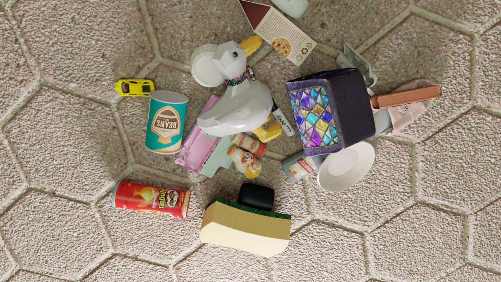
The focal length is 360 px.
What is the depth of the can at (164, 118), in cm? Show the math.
Opposite edges: (169, 91), (161, 154)
True size ≈ 17.0 cm
Size in the image = √((169 − 161)² + (154 − 91)²) = 64 px
Depth = focal length × true size ÷ size in the image = 360 × 17.0 ÷ 64 = 95.6 cm
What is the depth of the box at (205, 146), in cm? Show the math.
Opposite edges: (217, 96), (181, 166)
True size ≈ 22.4 cm
Size in the image = √((217 − 181)² + (166 − 96)²) = 79 px
Depth = focal length × true size ÷ size in the image = 360 × 22.4 ÷ 79 = 102.1 cm
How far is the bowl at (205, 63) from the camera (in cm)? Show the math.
Opposite edges: (207, 43), (208, 87)
True size ≈ 11.3 cm
Size in the image = √((208 − 207)² + (87 − 43)²) = 44 px
Depth = focal length × true size ÷ size in the image = 360 × 11.3 ÷ 44 = 92.5 cm
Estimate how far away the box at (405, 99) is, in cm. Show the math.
Opposite edges: (371, 105), (441, 89)
True size ≈ 18.5 cm
Size in the image = √((441 − 371)² + (105 − 89)²) = 72 px
Depth = focal length × true size ÷ size in the image = 360 × 18.5 ÷ 72 = 92.5 cm
